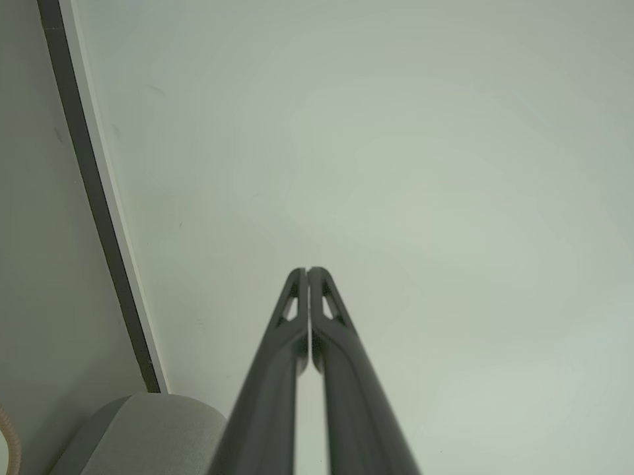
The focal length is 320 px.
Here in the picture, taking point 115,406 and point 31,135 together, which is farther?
point 115,406

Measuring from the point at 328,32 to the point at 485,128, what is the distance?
1.110 ft

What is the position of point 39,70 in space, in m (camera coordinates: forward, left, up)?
(0.540, 0.493, 0.300)

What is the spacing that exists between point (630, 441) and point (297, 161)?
1.362 meters

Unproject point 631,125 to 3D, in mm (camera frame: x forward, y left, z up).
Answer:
(615, -595, 212)

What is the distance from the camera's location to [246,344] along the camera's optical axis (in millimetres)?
837

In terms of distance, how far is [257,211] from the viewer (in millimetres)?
696

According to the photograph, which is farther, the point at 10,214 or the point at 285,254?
the point at 285,254

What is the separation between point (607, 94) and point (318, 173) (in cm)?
54.7

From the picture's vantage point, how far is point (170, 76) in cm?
59.1

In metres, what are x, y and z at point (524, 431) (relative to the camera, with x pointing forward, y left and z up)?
(0.967, -0.638, -0.598)

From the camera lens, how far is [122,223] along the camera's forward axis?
2.281 feet

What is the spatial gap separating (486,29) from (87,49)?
0.708m

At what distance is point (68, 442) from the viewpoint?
1.953ft

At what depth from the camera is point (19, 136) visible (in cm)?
50.5

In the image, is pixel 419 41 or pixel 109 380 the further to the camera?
pixel 109 380

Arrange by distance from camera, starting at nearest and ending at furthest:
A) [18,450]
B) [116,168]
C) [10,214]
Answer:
[18,450], [10,214], [116,168]

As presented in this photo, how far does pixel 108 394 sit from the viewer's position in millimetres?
728

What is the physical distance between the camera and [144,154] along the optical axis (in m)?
0.646

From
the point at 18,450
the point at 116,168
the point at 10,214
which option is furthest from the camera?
the point at 116,168

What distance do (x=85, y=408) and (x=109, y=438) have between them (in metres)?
0.111

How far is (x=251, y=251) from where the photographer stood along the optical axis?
733 mm

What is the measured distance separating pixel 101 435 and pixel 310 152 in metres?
0.719
